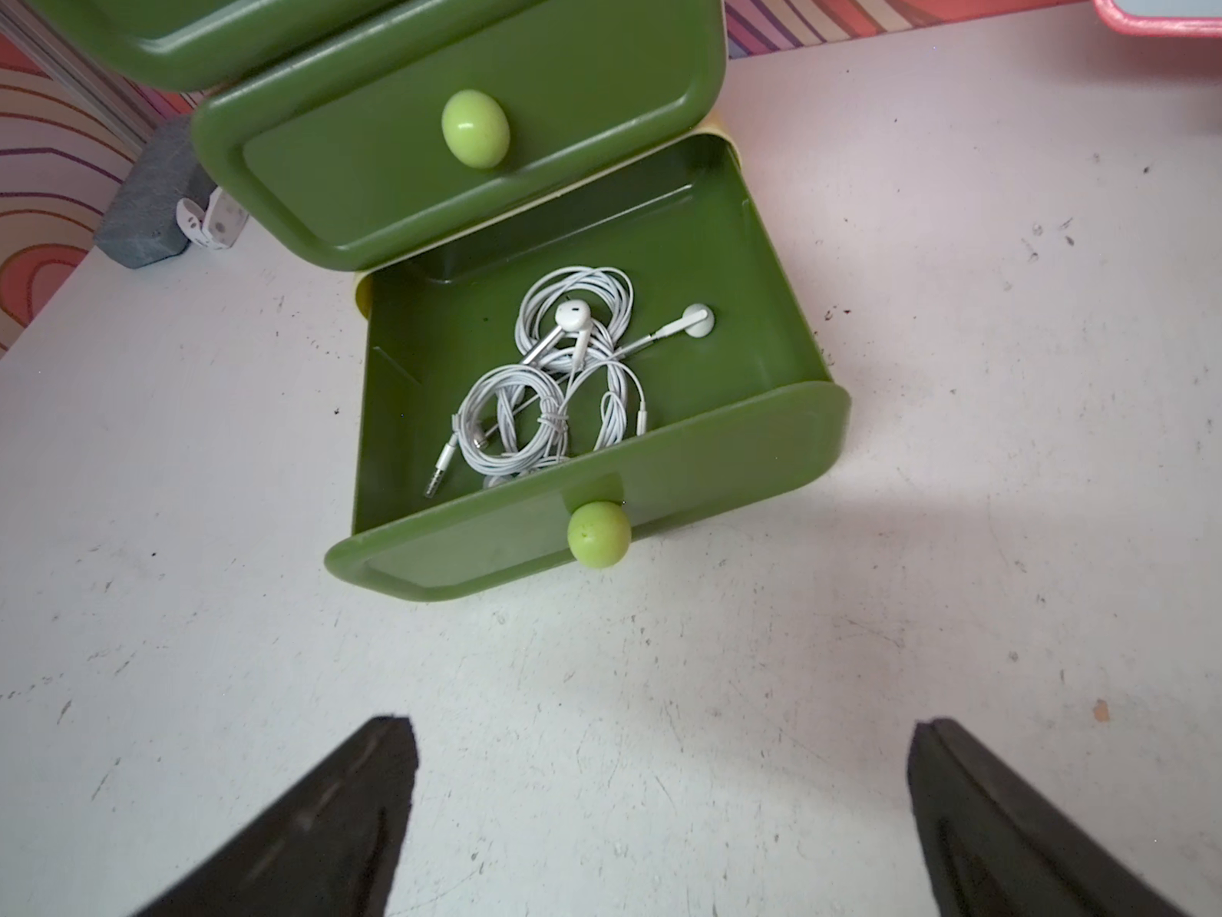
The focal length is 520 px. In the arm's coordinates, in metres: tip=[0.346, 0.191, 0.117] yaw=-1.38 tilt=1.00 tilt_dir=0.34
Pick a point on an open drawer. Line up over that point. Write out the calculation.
Open drawer: at (757, 449)
Spot straight below the gripper: (740, 762)
Gap right in the image ≈ 0.017 m
Gap up in the image ≈ 0.089 m
Image right, in the arm's axes = (cos(yaw), sin(yaw)) = (cos(-1.38), sin(-1.38)) = (0.190, -0.982)
Image up, in the arm's axes = (-sin(yaw), cos(yaw)) = (0.982, 0.190)
Move = gap right × image right + gap up × image up = 0.017 × (0.190, -0.982) + 0.089 × (0.982, 0.190) = (0.091, 0.000) m
Target = tip + move = (0.346, 0.191) + (0.091, 0.000) = (0.437, 0.191) m
Distance to move = √(0.091² + 0.000²) = 0.091 m
Lined up before moving (within 0.02 m)? 0.091 ≥ 0.02, so no
